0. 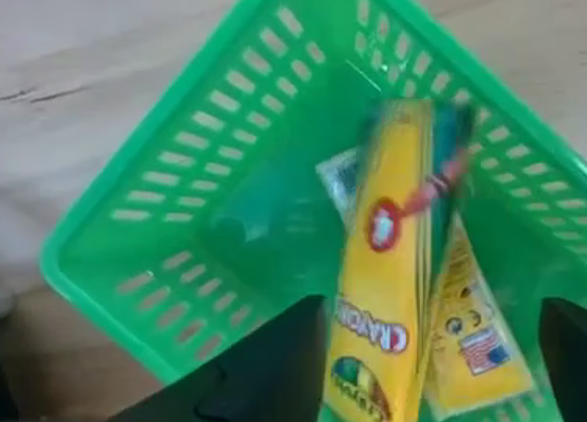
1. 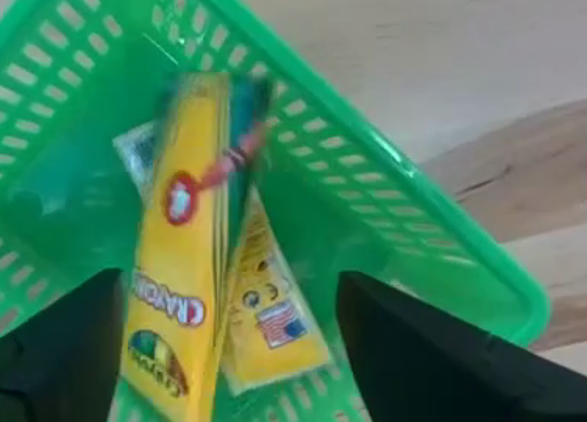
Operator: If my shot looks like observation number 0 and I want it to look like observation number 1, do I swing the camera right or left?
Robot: right
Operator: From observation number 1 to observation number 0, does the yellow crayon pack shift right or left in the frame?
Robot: right
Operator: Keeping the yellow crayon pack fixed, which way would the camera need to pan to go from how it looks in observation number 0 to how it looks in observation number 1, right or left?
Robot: right
